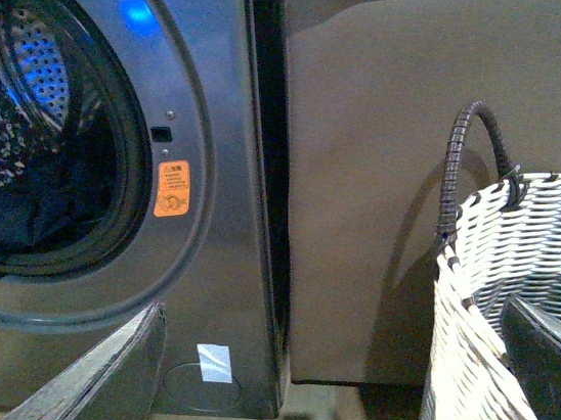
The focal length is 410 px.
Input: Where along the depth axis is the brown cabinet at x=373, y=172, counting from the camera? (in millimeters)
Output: 334 mm
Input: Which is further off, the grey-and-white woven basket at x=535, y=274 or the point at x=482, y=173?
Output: the grey-and-white woven basket at x=535, y=274
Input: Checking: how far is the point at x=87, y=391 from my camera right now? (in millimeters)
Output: 69 mm
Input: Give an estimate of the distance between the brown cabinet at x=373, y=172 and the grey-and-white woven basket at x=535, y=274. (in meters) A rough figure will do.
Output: 0.20 m
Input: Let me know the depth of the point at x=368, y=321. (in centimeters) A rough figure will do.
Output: 41 cm
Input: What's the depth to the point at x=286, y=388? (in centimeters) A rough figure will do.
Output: 51 cm
